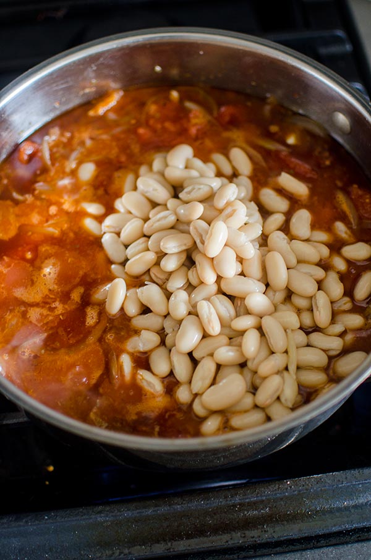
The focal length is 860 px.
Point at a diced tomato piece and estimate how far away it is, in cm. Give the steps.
Pixel: (297, 165)
Opposite edges: (277, 151), (316, 177)
Size in pixels = √((316 - 277)² + (177 - 151)²) = 47 px
Actual size ≈ 2.6 cm
Depth = focal length × actual size / size in pixels = 860 × 2.6 / 47 = 47.6 cm
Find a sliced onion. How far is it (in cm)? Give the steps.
Pixel: (308, 125)
Opposite edges: (287, 117), (328, 134)
Size in pixels = √((328 - 287)² + (134 - 117)²) = 44 px
Actual size ≈ 2.4 cm
Depth = focal length × actual size / size in pixels = 860 × 2.4 / 44 = 46.9 cm
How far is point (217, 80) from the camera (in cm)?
48.9
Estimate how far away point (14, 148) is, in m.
0.479
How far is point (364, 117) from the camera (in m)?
0.441
